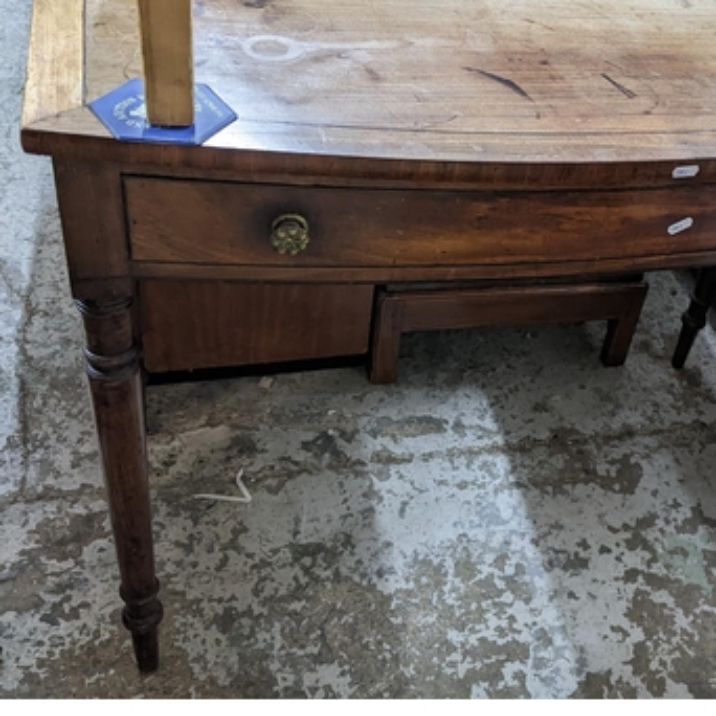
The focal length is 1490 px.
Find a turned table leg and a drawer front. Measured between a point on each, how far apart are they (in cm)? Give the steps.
Turned table leg: at (126, 463), depth ~ 148.2 cm
Drawer front: at (522, 218), depth ~ 140.4 cm
Offset in the image plane ~ 46.1 cm
Depth offset = 148.2 - 140.4 = 7.8 cm
Total distance = sqrt(offset in the image plane**2 + depth offset**2) = sqrt(46.1**2 + 7.8**2) = 46.8 cm
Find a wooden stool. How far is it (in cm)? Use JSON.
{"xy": [503, 312], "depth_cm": 214.0}
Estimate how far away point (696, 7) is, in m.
1.670
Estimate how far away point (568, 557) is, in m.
1.955
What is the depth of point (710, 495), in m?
2.100
